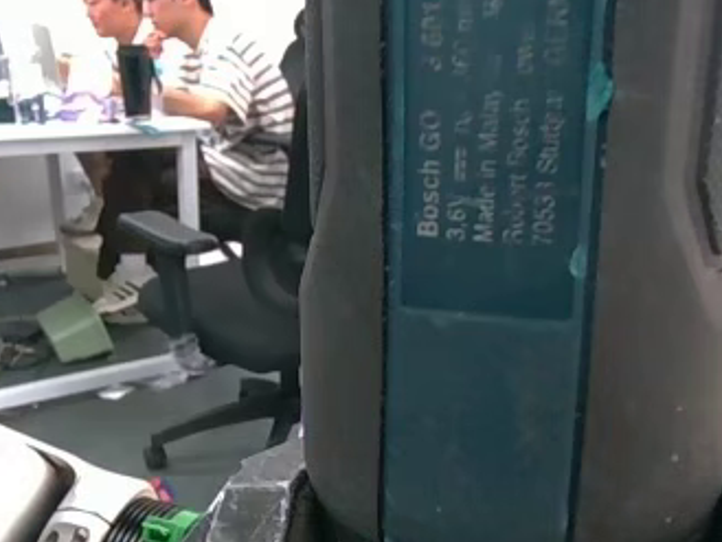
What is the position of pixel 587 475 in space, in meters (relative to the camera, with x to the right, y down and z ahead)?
(0.017, 0.016, 0.064)

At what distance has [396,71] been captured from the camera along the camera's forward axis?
2.50 inches

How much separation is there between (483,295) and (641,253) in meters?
0.01

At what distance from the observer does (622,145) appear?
0.197ft

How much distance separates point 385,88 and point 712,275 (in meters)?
0.03

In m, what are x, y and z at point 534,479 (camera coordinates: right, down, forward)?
(0.013, 0.016, 0.064)

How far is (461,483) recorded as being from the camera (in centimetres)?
6.6

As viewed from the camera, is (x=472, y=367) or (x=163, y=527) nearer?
(x=472, y=367)

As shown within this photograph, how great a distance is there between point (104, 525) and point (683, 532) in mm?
264

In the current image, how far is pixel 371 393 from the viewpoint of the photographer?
68mm

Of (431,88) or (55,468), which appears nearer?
(431,88)

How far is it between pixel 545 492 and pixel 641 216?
0.02m

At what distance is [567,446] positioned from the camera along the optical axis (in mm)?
63

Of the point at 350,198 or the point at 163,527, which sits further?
the point at 163,527

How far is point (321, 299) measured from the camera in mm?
70

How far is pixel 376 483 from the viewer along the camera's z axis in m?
0.07

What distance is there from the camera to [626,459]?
64mm

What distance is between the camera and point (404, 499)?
0.223ft

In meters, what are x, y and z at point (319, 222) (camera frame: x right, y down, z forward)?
(-0.003, -0.004, 0.070)

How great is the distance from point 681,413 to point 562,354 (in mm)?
11
